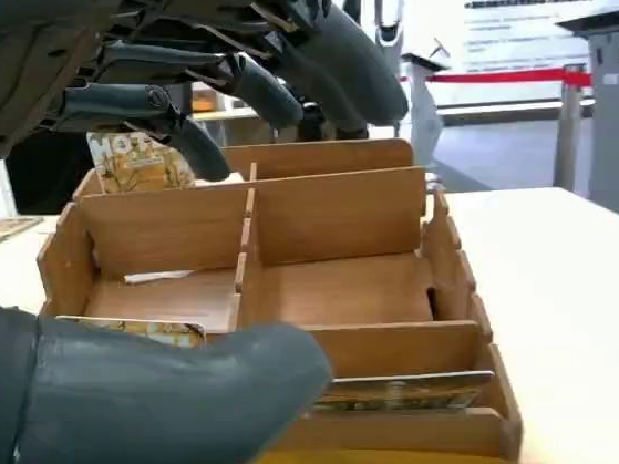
Judging from the image, how far is the spot at pixel x=468, y=291 from the spot at pixel x=265, y=307 (centimetres)? Just the number.
10.9
Tell me the distance between the spot at pixel x=244, y=317 and the spot at pixel x=433, y=460. [centimetres] Just the number.
9.8
Which is the more faraway one, the spot at pixel x=433, y=460 or the spot at pixel x=244, y=317?
spot at pixel x=244, y=317
The spot at pixel x=265, y=307 and the spot at pixel x=472, y=306: which one is nearer to the camera?
spot at pixel x=472, y=306
